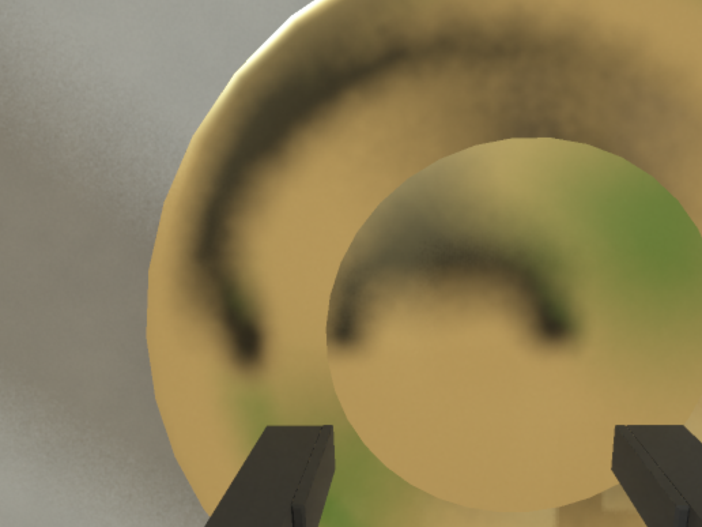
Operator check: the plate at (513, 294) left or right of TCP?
right
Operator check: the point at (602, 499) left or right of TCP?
right
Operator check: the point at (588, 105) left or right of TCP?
right
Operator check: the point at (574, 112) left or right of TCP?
right
